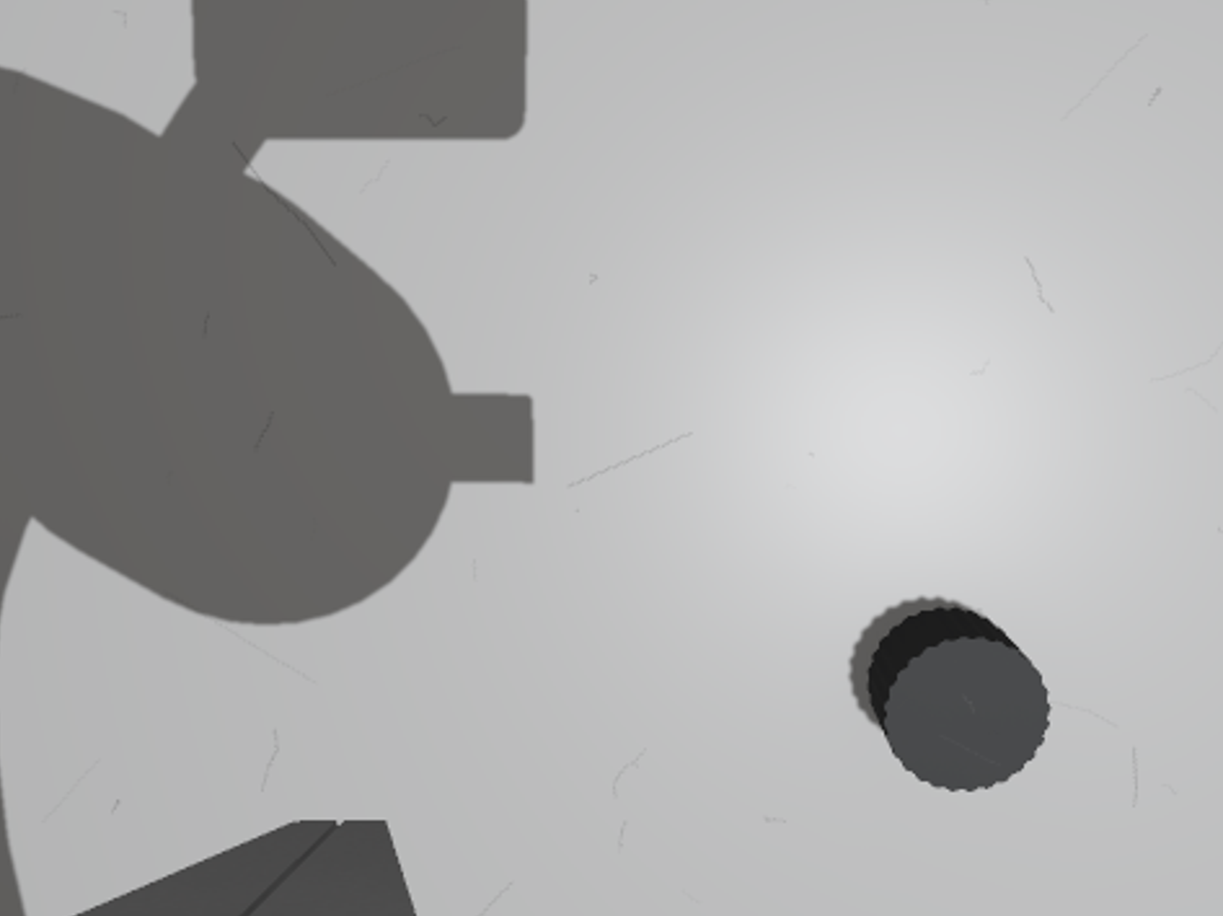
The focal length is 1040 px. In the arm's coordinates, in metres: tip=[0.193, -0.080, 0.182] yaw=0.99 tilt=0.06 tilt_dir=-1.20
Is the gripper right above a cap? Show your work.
Cap: pixel (957, 699)
Spot straight below the gripper: (515, 576)
Offset right in the image ≈ 0.093 m
Offset up in the image ≈ -0.020 m
Image right, in the arm's axes = (cos(yaw), sin(yaw)) = (cos(0.99), sin(0.99)) = (0.549, 0.836)
Image up, in the arm's axes = (-sin(yaw), cos(yaw)) = (-0.836, 0.549)
Move = offset right × image right + offset up × image up = 0.093 × (0.549, 0.836) + (-0.020) × (-0.836, 0.549) = (0.068, 0.067) m
Goal = tip + move = (0.193, -0.080) + (0.068, 0.067) = (0.261, -0.013) m
Distance to move = √(0.068² + 0.067²) = 0.095 m
Lined up (within 0.02 m)? 0.095 ≥ 0.02, so no
